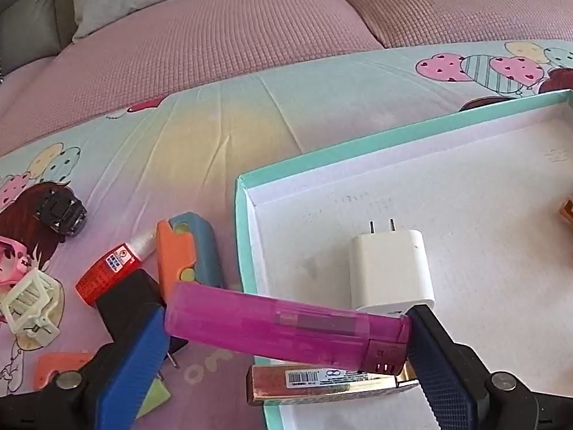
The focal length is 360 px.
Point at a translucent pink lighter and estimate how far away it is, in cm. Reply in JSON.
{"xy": [277, 329], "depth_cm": 10.4}
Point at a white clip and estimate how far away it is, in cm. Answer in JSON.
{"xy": [29, 305], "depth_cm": 21.5}
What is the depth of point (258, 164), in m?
0.274
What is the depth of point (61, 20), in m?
0.792
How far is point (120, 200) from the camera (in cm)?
28.6
